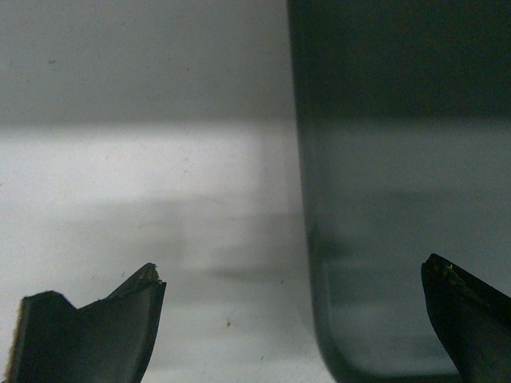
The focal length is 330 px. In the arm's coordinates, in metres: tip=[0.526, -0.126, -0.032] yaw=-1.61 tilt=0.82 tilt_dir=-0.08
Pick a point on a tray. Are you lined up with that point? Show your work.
Tray: pixel (311, 240)
Where the gripper would land, going straight down: (279, 279)
Offset right in the image ≈ 0.014 m
Offset up in the image ≈ 0.016 m
Image right, in the arm's axes = (cos(yaw), sin(yaw)) = (cos(-1.61), sin(-1.61)) = (-0.039, -0.999)
Image up, in the arm's axes = (-sin(yaw), cos(yaw)) = (0.999, -0.039)
Move = offset right × image right + offset up × image up = 0.014 × (-0.039, -0.999) + 0.016 × (0.999, -0.039) = (0.015, -0.015) m
New position = tip + move = (0.526, -0.126) + (0.015, -0.015) = (0.541, -0.141) m
Length of the move = √(0.015² + (-0.015)²) = 0.021 m
Lined up (within 0.02 m)? 0.021 ≥ 0.02, so no
